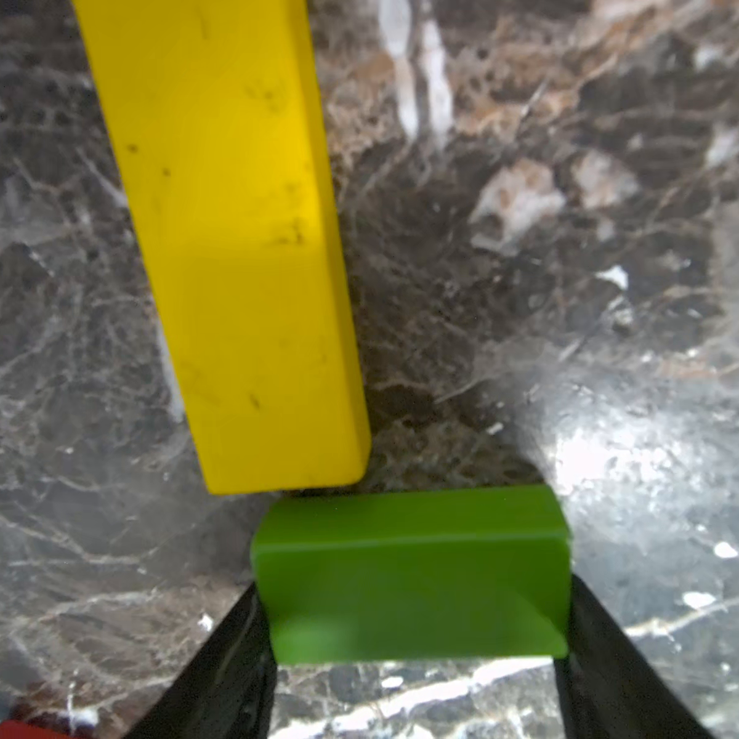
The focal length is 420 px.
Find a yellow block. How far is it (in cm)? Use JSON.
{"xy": [205, 68], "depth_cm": 5.7}
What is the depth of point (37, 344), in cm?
8.6
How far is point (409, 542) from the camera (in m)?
0.075
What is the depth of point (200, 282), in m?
0.066
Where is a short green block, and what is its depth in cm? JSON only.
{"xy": [394, 576], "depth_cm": 7.6}
